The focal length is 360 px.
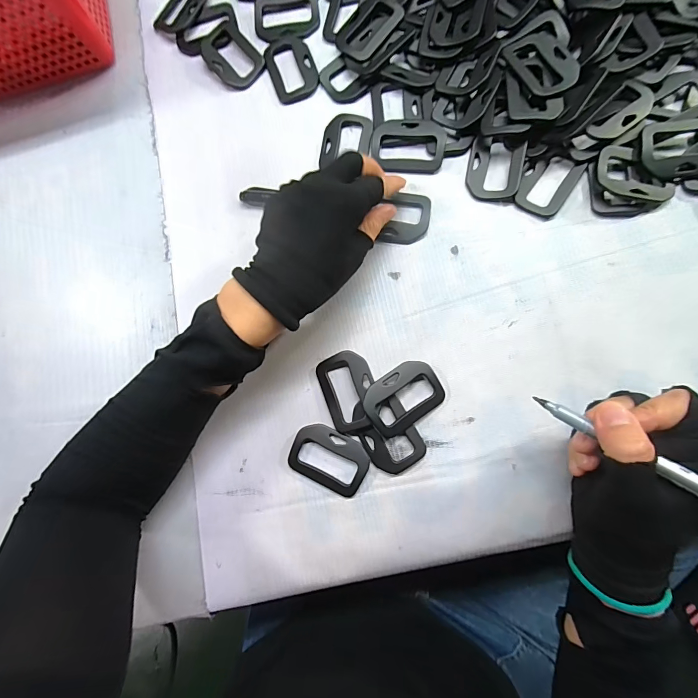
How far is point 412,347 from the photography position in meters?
0.287

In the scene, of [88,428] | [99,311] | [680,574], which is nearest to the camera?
[88,428]

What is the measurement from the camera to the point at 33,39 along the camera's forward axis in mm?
312

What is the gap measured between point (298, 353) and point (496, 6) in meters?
0.336

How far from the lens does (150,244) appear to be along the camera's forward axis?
325 millimetres

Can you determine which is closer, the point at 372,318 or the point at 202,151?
the point at 372,318

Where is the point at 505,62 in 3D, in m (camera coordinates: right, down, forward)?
(0.126, -0.231, 0.290)

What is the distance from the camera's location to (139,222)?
32.9cm

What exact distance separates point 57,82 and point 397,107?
1.115 feet

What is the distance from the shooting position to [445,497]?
27.2 cm

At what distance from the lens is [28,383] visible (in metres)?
0.326

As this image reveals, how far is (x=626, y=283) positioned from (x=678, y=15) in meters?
0.219

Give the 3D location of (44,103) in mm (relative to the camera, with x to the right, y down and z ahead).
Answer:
(-305, -246, 360)

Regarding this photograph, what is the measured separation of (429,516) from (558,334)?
0.170 metres

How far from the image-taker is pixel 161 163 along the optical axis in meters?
0.335

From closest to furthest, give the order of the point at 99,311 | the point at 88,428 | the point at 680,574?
the point at 88,428
the point at 99,311
the point at 680,574

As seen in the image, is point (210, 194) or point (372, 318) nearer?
point (372, 318)

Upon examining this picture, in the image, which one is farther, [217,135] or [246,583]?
[217,135]

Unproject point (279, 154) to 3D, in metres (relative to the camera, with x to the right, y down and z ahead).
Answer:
(-0.063, -0.176, 0.325)

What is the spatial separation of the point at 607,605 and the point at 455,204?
0.988 feet

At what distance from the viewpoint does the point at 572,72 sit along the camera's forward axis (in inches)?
10.75

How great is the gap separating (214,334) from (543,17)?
1.170ft

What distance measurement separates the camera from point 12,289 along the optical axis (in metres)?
0.332
